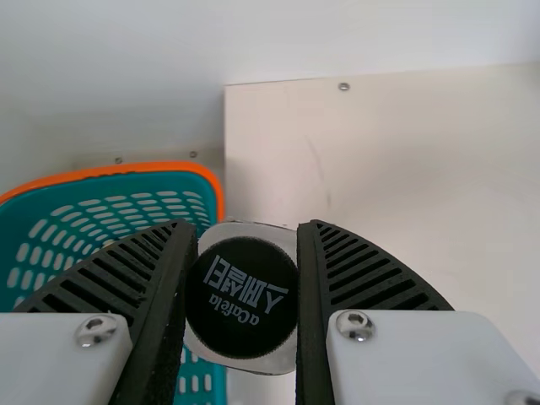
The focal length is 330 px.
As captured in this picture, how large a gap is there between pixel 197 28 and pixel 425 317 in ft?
1.361

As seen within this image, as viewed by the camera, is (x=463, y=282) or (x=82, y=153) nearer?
(x=463, y=282)

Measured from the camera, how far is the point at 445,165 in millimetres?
414

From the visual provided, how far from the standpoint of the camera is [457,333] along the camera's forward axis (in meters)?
0.066

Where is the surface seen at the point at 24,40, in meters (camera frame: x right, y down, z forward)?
(-0.297, -0.190, 0.394)

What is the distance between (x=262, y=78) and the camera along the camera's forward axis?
1.553ft

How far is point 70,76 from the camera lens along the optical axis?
44.8 cm

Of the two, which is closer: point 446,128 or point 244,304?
point 244,304

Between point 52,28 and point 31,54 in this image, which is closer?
point 52,28

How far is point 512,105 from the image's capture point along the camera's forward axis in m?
0.444

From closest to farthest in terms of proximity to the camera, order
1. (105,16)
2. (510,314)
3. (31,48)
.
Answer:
(510,314), (105,16), (31,48)

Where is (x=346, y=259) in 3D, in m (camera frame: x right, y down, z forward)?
(0.023, 0.018, 0.098)

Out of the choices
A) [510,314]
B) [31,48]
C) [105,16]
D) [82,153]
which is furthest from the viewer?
[82,153]

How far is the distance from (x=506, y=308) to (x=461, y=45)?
33.3cm

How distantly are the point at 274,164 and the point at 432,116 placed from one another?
0.226 m

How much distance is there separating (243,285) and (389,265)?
0.045 meters

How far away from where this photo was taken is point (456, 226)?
38.3 centimetres

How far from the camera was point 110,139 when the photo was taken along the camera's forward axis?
579mm

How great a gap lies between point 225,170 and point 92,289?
0.351m

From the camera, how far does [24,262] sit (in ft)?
1.294

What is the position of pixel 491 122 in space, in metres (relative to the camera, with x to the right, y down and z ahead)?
(0.296, -0.100, 0.435)

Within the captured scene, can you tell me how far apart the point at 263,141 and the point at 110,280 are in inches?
14.58

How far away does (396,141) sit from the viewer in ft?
1.415
